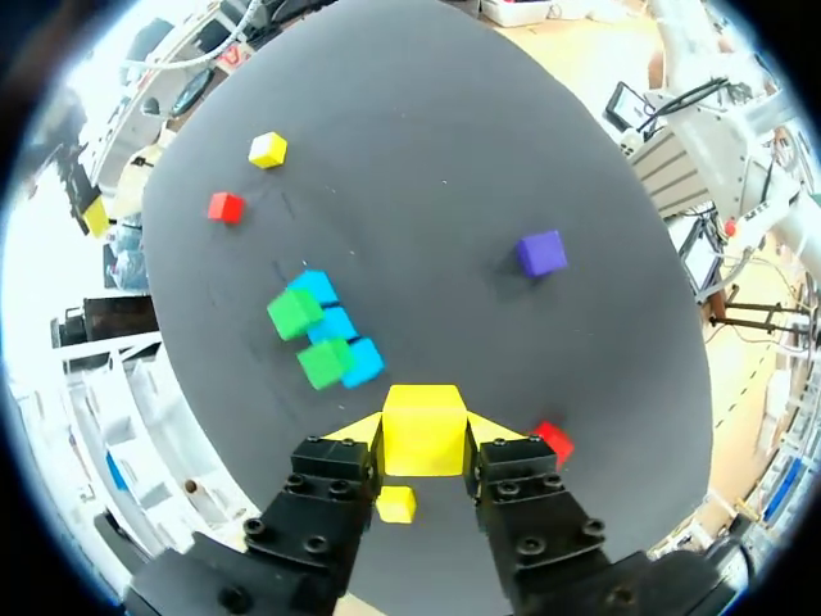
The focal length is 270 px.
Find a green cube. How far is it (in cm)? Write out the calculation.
Pixel: (326, 359)
Endpoints: (319, 344), (337, 380)
Apparent span = √((337 - 319)² + (380 - 344)²) = 40 px
Real span ≈ 2.9 cm
Distance = focal length · real span / apparent span = 270 · 2.9 / 40 = 19.6 cm
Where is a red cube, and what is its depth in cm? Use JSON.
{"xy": [226, 205], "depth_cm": 23.0}
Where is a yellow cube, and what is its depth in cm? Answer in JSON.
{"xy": [394, 501], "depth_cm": 22.7}
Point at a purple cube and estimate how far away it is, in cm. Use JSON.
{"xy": [540, 250], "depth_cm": 18.7}
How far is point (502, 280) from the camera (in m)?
0.222
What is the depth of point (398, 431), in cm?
10.2
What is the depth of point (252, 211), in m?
0.253
